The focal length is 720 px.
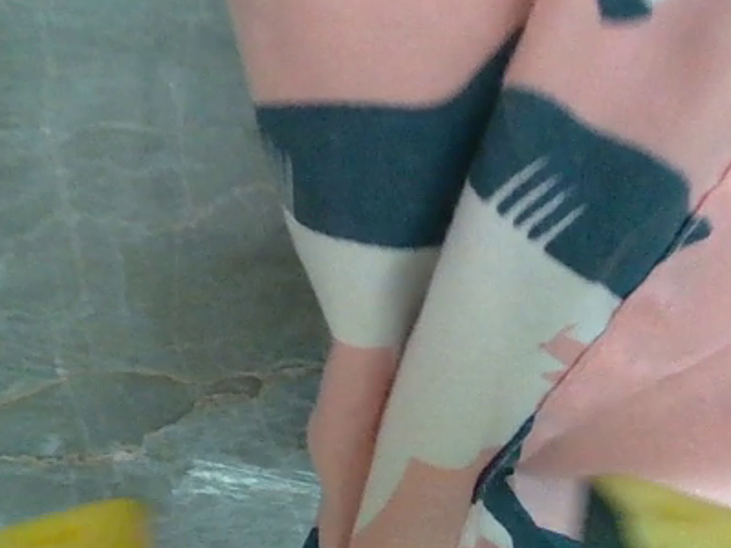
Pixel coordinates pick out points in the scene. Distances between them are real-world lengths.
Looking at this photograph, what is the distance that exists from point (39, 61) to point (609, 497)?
11.2cm

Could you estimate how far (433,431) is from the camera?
0.092 meters

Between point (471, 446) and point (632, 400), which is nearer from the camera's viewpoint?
point (471, 446)

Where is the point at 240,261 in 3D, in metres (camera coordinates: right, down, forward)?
(-0.023, -0.002, 0.130)

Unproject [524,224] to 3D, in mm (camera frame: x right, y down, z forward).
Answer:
(19, -6, 84)

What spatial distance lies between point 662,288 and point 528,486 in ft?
0.131

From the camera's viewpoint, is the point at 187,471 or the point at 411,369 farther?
the point at 187,471

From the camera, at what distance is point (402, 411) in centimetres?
9.2

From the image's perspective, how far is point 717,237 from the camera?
0.385 ft

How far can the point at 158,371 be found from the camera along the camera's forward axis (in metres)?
0.134

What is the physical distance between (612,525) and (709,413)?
5.4 centimetres

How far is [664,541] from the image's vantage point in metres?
0.074

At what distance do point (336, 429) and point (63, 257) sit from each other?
0.209ft

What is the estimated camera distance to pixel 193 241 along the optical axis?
0.424ft

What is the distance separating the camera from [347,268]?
0.297 feet

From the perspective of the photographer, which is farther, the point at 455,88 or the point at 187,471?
the point at 187,471

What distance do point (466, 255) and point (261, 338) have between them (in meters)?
0.059

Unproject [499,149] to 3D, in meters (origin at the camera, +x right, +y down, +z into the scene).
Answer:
(0.016, -0.015, 0.086)

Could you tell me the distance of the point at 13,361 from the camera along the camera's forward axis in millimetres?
133

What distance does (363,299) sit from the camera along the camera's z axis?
9.2cm

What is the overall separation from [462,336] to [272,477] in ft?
0.221
